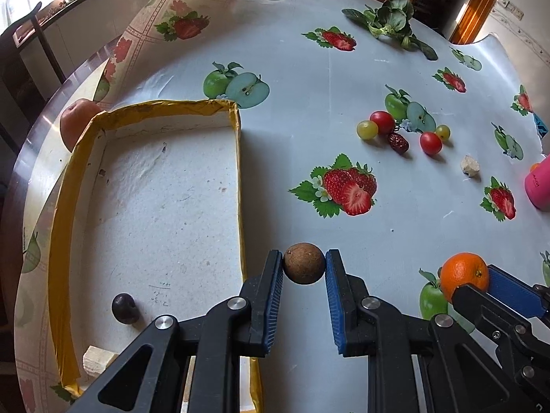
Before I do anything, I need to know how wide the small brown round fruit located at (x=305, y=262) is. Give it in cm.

roughly 2.0 cm

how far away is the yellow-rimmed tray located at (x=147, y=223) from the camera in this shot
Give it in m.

roughly 0.199 m

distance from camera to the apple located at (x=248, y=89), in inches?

roughly 11.4 in

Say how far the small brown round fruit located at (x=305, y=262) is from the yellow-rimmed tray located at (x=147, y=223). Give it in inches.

roughly 6.9 in

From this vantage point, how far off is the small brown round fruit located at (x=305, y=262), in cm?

roughly 11.0 cm

